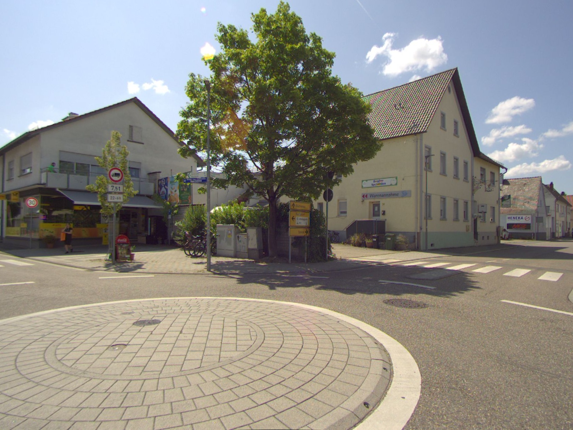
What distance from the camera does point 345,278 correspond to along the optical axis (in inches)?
379

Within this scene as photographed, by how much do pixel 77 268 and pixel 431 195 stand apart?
76.6 feet

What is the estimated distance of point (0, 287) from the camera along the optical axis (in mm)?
7869

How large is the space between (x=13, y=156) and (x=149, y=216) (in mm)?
10147

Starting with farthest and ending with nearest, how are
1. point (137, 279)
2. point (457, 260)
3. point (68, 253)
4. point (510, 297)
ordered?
1. point (68, 253)
2. point (457, 260)
3. point (137, 279)
4. point (510, 297)

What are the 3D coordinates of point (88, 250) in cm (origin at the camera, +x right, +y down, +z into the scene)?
(-1025, 178, 1810)

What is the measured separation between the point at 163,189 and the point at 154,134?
5.32 metres

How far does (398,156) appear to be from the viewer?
25729mm

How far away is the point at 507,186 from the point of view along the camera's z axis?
57165mm

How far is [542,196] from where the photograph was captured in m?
66.1

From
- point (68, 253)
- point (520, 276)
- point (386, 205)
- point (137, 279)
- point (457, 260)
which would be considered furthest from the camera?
point (386, 205)

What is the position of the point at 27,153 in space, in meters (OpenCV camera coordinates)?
(-17.14, -3.91, 23.06)

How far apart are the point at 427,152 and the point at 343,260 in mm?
13521

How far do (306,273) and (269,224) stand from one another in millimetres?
4832

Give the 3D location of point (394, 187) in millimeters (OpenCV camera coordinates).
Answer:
(7896, -1910, 25905)

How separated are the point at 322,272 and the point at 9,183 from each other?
85.3ft

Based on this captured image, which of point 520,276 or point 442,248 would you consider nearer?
point 520,276

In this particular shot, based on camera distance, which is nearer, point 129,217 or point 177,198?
point 177,198

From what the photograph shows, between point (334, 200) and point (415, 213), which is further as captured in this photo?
point (334, 200)

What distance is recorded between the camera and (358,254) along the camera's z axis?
60.7 ft

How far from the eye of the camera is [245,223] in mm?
17160

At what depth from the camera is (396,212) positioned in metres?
25.7

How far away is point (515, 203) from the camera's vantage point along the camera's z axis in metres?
54.4
